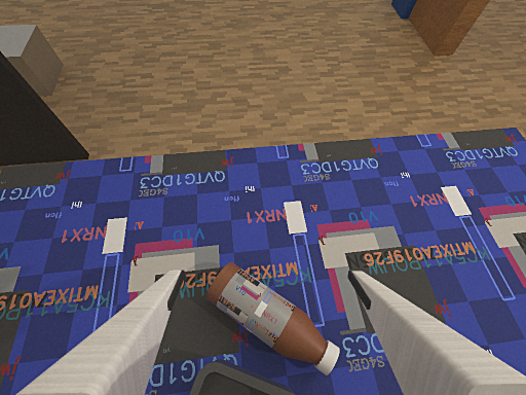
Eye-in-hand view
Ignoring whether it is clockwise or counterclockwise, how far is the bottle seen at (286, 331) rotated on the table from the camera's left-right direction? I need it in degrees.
33

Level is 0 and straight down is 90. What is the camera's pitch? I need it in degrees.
61

